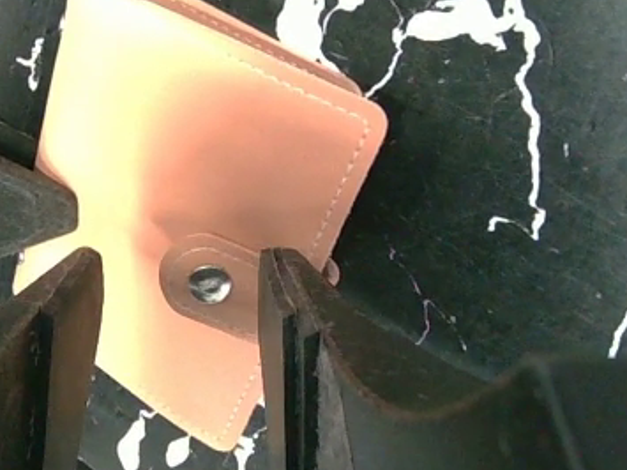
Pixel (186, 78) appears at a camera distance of 14 centimeters.
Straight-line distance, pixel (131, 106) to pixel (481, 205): 8 centimeters.
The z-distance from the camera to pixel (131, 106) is 15 centimeters.
